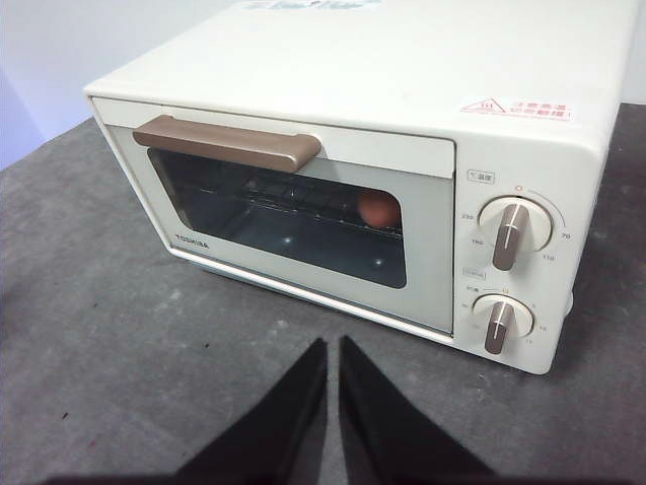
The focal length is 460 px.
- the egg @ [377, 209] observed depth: 12.2 in.
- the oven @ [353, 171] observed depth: 10.8 in.
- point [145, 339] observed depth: 16.6 in.
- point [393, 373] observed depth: 13.9 in.
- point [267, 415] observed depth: 3.2 in.
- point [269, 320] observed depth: 16.4 in.
